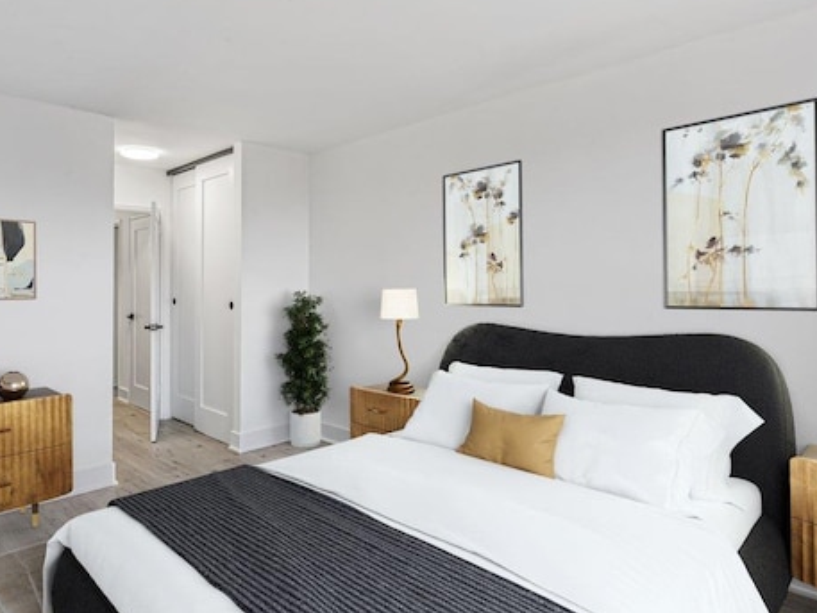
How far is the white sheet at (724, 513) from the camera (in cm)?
224.8
